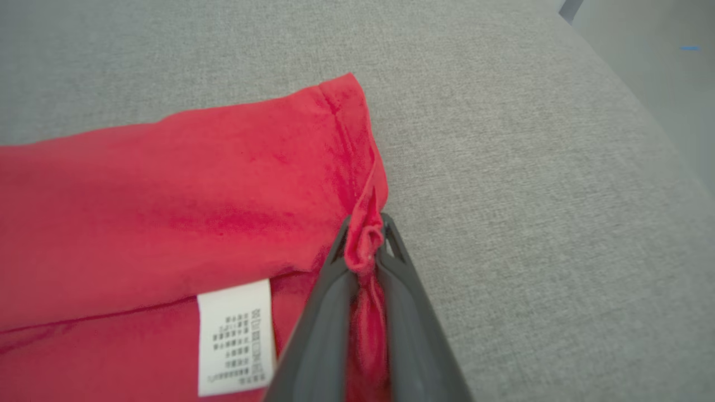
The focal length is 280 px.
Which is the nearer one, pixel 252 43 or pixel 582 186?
pixel 582 186

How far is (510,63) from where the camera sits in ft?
0.596

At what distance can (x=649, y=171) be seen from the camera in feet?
0.491

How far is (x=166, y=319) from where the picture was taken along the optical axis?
0.317 ft

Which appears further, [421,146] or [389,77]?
[389,77]

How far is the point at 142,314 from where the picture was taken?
0.319 ft

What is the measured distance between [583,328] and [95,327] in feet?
0.618

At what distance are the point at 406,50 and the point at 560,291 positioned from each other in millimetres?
160

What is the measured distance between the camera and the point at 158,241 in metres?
0.107

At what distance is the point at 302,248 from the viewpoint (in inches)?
4.23

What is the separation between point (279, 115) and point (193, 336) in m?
0.099

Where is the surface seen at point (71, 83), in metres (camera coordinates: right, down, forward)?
(-0.164, -0.067, 0.148)

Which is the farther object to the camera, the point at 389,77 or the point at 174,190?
the point at 389,77

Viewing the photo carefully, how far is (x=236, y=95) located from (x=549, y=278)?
0.587ft

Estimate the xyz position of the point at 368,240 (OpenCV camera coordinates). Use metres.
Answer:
(0.004, 0.013, 0.090)

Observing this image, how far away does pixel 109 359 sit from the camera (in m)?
0.091

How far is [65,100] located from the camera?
0.467 ft

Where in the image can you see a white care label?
[234,335]
